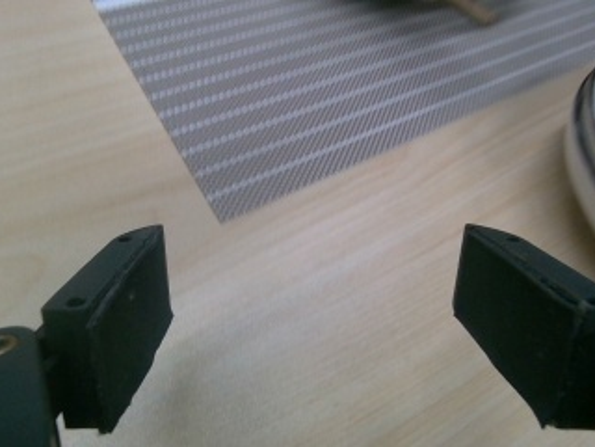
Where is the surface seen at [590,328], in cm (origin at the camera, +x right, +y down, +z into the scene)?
(4.5, 1.6, 6.4)

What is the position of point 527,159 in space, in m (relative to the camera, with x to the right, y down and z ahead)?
(0.110, -0.031, 0.200)

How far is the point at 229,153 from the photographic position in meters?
0.175

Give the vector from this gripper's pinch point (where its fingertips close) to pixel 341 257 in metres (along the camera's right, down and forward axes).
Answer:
(0.014, 0.006, 0.043)

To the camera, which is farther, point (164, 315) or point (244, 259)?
point (244, 259)

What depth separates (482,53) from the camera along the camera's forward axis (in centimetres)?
24.1

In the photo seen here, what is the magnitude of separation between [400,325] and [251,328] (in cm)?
5.3

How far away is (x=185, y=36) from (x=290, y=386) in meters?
0.184

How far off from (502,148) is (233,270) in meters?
0.145

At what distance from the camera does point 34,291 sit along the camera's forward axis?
0.132m

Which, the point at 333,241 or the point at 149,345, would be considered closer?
the point at 149,345

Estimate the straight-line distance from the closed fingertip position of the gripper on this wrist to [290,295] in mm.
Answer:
37

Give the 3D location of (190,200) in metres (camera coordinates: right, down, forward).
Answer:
(-0.043, -0.009, 0.160)

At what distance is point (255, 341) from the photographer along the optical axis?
13.5 centimetres

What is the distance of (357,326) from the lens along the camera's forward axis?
0.143 m

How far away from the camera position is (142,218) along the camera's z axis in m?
0.153

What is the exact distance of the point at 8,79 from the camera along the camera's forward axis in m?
0.180

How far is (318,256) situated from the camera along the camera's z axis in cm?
15.6

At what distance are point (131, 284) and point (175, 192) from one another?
9.1cm

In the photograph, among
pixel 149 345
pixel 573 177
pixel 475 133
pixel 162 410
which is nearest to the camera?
pixel 149 345

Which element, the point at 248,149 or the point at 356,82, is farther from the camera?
the point at 356,82

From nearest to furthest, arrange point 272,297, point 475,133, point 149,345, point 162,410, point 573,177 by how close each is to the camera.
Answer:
point 149,345
point 162,410
point 272,297
point 573,177
point 475,133

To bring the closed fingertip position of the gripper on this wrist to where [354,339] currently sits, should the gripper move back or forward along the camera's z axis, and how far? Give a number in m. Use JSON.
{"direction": "forward", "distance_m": 0.027}

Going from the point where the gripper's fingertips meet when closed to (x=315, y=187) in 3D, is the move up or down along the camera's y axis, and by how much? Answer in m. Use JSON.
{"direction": "up", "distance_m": 0.023}

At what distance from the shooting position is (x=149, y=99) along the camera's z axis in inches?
7.30

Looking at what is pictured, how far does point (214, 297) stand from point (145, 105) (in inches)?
3.95

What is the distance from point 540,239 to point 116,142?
0.608 feet
